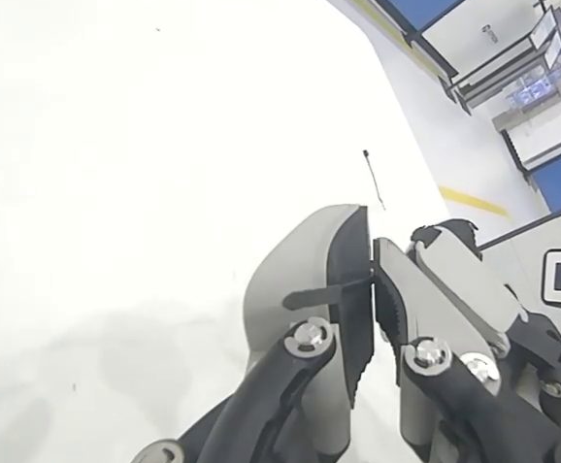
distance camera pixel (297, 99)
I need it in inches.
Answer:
17.5 in
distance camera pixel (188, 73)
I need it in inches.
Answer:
13.4 in
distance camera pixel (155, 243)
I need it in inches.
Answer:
10.2 in
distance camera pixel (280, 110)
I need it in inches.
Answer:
16.3 in
